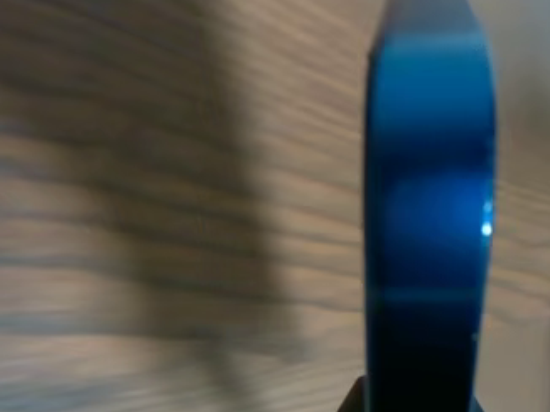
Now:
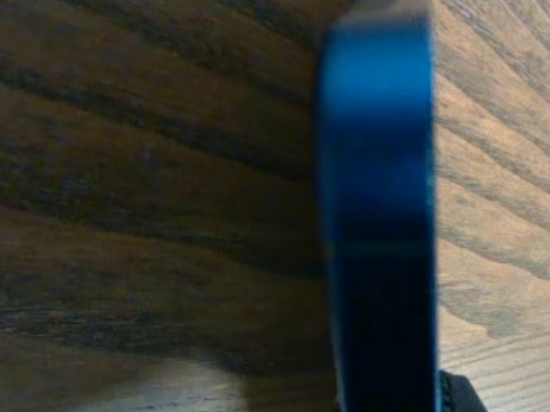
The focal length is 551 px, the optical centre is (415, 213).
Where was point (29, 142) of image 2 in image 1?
out of view
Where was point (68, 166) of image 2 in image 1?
out of view
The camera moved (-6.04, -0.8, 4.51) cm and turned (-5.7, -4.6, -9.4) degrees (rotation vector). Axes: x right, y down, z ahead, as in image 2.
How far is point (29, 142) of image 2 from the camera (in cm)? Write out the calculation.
In image 1: out of view, so can't triangulate
Depth ≈ 6.5 cm
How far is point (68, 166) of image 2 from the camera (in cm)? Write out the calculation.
In image 1: out of view, so can't triangulate
Depth ≈ 6.9 cm
